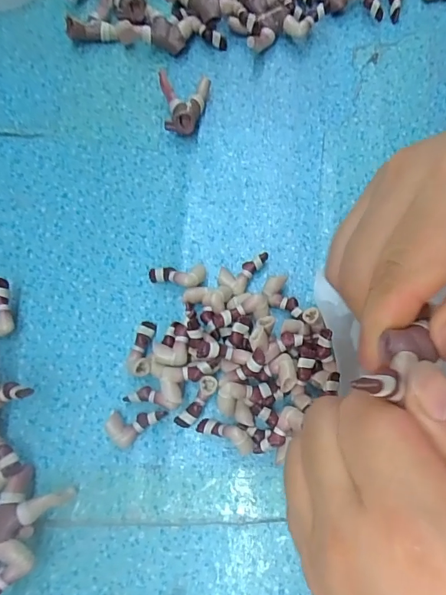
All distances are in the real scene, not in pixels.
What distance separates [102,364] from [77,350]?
0.049 ft

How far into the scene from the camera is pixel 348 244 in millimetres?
154

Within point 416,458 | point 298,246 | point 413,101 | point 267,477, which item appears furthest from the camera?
point 413,101

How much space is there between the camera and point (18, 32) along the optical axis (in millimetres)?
306

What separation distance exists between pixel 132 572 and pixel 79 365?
10.2cm

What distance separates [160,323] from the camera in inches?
8.85

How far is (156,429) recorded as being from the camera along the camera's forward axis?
0.677ft

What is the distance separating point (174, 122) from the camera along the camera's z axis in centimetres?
25.4

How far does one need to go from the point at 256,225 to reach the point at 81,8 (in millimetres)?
188

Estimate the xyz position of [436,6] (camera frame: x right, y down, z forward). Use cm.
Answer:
(13.8, -18.3, 27.7)

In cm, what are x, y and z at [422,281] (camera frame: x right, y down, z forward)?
(6.1, -0.5, 12.2)

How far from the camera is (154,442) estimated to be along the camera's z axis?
20.4 cm

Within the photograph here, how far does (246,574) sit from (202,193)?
0.20 metres

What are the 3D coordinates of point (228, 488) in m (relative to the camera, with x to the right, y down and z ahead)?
(0.003, 0.091, 0.192)

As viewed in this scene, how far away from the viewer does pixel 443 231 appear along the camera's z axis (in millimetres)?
120

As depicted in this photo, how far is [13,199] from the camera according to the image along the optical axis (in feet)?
0.86

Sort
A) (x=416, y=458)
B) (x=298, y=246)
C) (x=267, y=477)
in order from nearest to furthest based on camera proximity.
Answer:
(x=416, y=458)
(x=267, y=477)
(x=298, y=246)

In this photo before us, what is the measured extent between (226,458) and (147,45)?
247 millimetres

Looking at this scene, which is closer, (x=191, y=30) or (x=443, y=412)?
(x=443, y=412)

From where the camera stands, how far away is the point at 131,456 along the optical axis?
0.20 meters

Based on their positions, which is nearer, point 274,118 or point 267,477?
point 267,477

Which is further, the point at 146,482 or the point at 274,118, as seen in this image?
the point at 274,118
